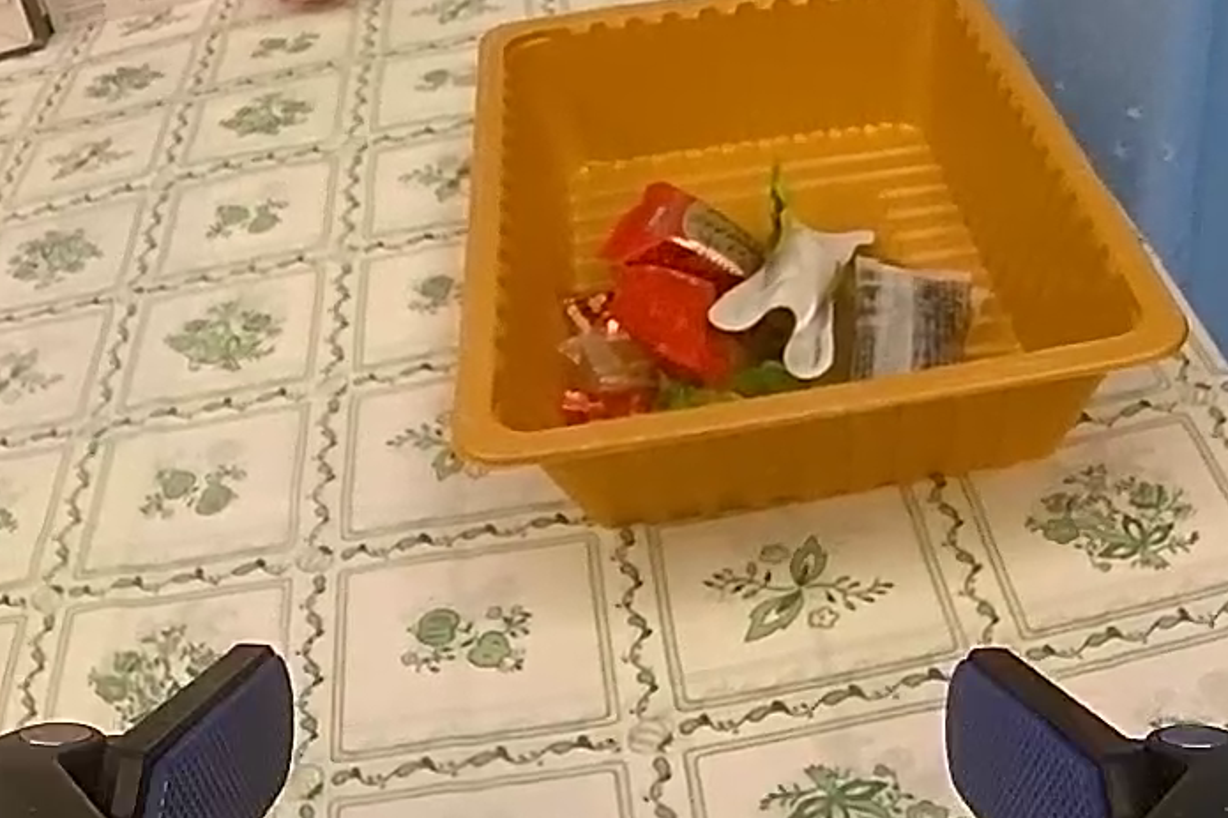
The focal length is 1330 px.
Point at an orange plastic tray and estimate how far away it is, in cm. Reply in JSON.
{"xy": [903, 115], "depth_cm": 58.0}
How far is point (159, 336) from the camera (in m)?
0.539
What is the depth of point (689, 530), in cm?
41.8
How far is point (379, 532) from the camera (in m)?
0.437
